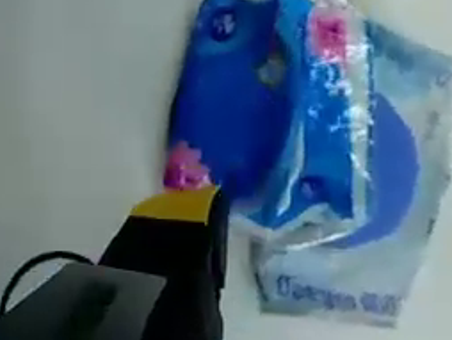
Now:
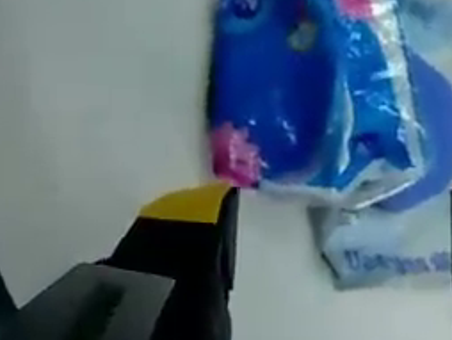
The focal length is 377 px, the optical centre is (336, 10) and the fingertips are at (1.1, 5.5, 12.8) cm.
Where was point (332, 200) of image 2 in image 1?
[267, 238]
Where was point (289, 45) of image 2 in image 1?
[257, 76]
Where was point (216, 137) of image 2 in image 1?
[171, 154]
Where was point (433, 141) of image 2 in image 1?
[379, 192]
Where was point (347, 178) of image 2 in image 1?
[285, 219]
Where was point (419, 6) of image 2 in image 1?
[397, 52]
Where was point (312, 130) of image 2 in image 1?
[264, 163]
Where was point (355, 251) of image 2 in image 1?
[288, 278]
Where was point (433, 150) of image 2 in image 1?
[377, 201]
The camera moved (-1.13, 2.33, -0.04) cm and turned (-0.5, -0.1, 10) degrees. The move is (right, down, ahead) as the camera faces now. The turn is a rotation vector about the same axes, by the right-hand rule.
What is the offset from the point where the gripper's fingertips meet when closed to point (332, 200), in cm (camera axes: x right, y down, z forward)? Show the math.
In image 1: (267, 238)
Lens distortion: too large to triangulate
Depth ≈ 14.6 cm
Right of the camera ≈ -0.2 cm
Down from the camera ≈ 8.1 cm
Offset = (right, down, depth) - fingertips = (-0.2, 8.1, 14.6) - (1.1, 5.5, 12.8) = (-1.3, 2.6, 1.8) cm
Between the fingers? no
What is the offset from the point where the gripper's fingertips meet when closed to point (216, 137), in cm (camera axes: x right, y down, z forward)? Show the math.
In image 1: (171, 154)
Lens distortion: too large to triangulate
Depth ≈ 17.7 cm
Right of the camera ≈ -6.1 cm
Down from the camera ≈ 6.5 cm
Offset = (right, down, depth) - fingertips = (-6.1, 6.5, 17.7) - (1.1, 5.5, 12.8) = (-7.2, 1.0, 4.9) cm
Between the fingers? no
